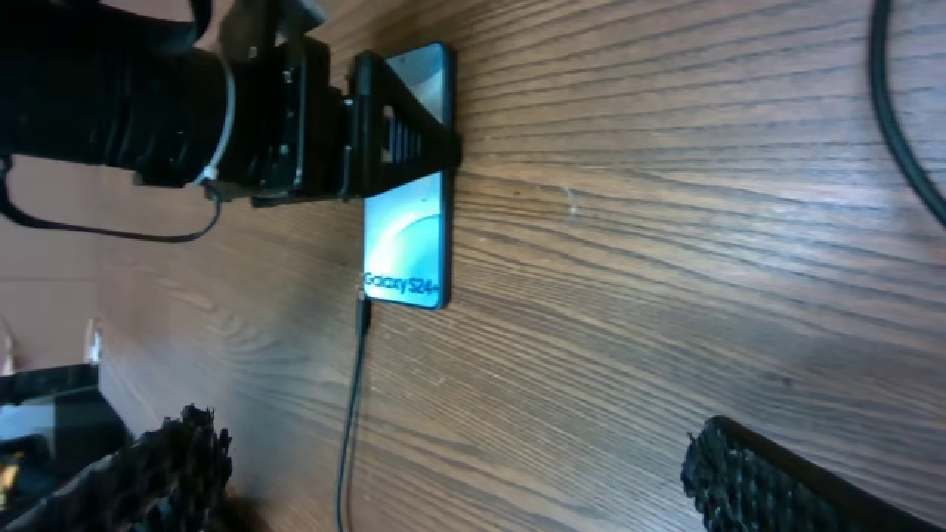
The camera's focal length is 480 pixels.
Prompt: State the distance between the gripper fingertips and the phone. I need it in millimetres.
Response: 213 millimetres.

